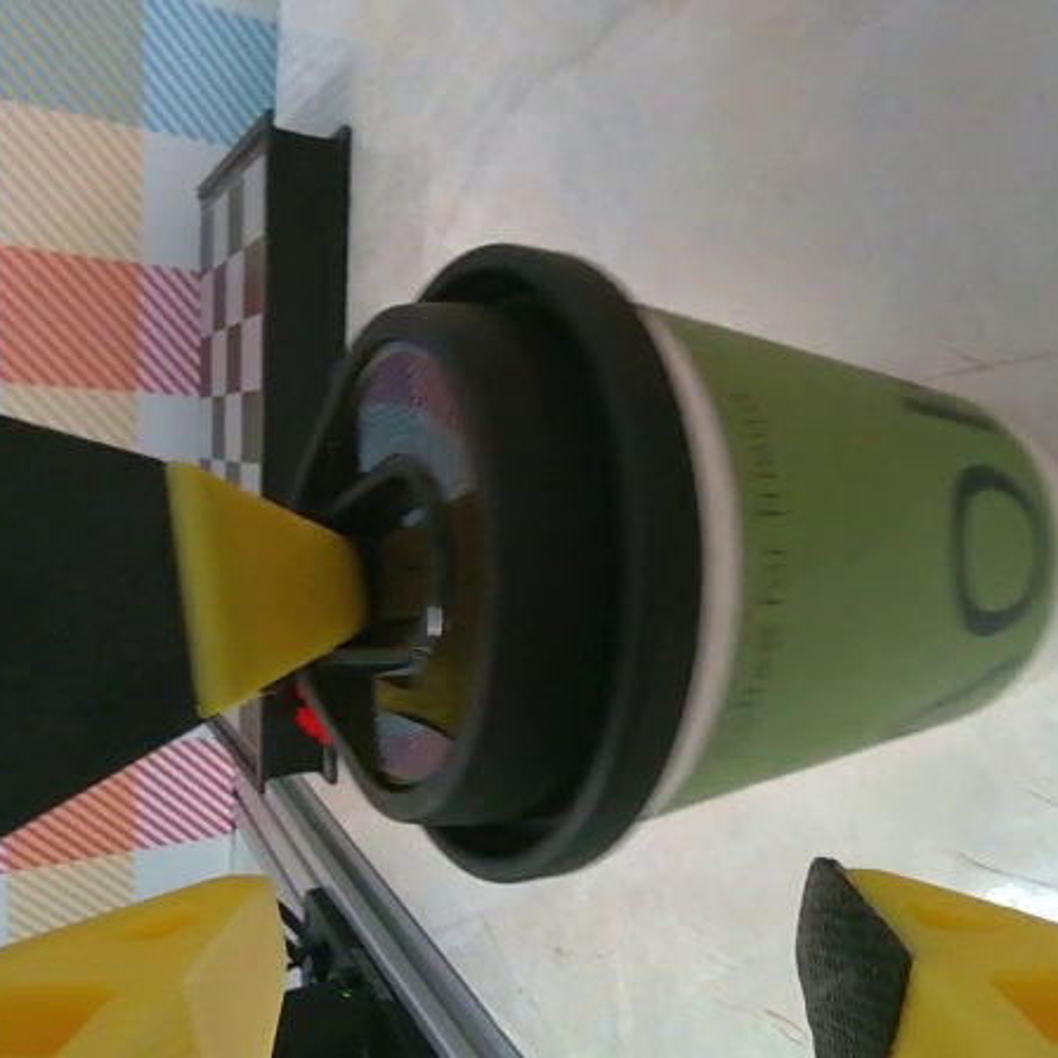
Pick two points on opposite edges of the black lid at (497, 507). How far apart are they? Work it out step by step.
Physical span: about 8.4 cm
Edges: (484, 249), (517, 879)
Span in the image = sqrt((517 - 484)^2 + (879 - 249)^2) = 631 px
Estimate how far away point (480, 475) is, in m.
0.11
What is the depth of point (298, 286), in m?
0.48
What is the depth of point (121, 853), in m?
0.70
